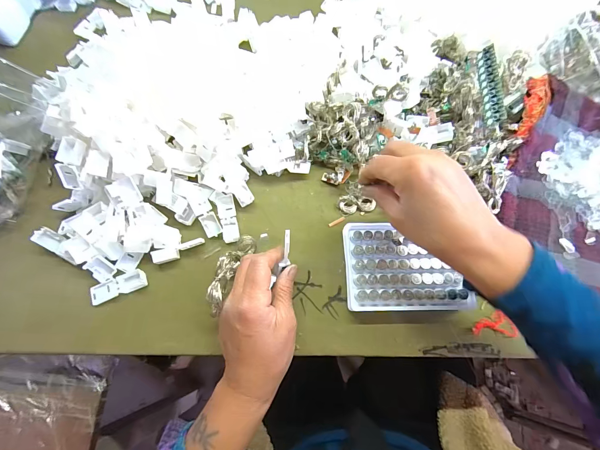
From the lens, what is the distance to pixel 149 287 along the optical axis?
32.6 cm

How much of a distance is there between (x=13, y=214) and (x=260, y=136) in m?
0.287

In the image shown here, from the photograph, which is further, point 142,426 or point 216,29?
point 142,426

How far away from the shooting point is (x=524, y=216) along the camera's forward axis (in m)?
0.356

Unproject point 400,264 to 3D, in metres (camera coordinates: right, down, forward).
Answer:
(0.107, 0.042, 0.325)

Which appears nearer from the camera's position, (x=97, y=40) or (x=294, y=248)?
(x=294, y=248)

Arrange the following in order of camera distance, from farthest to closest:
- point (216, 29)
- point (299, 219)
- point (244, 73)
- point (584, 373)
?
point (216, 29) → point (244, 73) → point (299, 219) → point (584, 373)

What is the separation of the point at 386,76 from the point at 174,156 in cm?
28.7

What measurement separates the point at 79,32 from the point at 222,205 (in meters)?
0.344

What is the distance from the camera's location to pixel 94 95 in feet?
1.058

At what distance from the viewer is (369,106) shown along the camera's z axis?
1.191ft

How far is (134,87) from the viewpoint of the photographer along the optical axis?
0.346m

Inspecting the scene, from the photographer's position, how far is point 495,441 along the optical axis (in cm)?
36.9

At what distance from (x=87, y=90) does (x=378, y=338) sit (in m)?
0.404

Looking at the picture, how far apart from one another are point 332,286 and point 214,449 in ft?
0.587

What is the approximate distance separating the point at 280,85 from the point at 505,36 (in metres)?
0.333

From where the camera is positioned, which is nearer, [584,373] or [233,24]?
[584,373]

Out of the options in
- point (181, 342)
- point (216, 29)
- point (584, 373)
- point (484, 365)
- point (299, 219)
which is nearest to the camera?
point (584, 373)

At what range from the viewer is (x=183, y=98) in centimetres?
35.1

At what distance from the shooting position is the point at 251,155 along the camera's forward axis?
0.359 m

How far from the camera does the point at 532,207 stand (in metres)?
0.359

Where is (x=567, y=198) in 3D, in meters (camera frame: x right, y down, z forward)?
(0.318, -0.031, 0.363)

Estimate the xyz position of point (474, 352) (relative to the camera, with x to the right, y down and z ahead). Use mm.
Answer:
(181, 133, 316)
